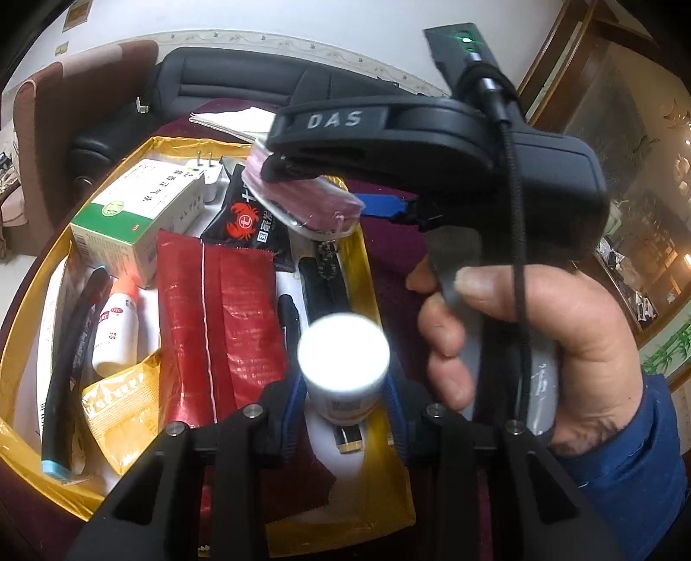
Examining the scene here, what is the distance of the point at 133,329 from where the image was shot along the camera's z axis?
110 mm

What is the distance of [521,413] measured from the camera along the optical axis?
0.075 meters

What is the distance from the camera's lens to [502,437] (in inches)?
2.40

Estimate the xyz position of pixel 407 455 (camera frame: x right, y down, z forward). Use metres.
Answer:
(0.018, 0.048, 0.065)

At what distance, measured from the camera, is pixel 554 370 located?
0.073 meters

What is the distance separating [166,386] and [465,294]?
0.407 feet

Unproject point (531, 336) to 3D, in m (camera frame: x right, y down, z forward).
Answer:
(0.068, 0.017, 0.079)

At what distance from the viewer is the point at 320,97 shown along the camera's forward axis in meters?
1.102

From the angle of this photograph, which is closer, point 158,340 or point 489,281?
point 489,281

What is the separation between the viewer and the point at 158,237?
0.135 metres

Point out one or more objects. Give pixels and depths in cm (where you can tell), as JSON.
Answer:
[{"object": "gold box", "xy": [26, 345]}, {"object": "white bottle", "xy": [343, 363], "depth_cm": 8.5}]

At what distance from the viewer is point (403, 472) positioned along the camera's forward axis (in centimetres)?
10.5

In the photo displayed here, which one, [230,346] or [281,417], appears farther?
[230,346]

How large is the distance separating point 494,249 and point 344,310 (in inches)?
4.56

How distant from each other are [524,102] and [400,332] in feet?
6.207

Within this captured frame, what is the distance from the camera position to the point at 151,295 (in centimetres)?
14.6

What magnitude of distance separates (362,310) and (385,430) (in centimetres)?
7.8

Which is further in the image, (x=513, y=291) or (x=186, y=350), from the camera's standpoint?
(x=186, y=350)
